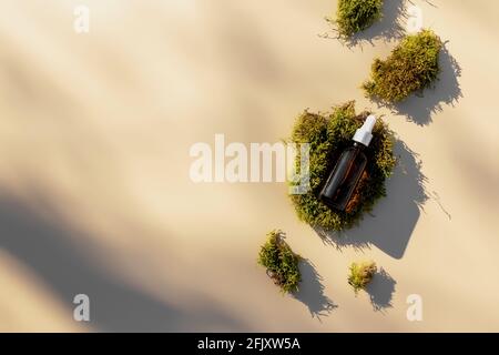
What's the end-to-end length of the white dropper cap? 30 mm
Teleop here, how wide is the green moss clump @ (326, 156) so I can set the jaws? 97 mm
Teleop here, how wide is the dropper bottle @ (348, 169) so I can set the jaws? 28 mm
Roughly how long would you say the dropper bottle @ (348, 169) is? 99 mm
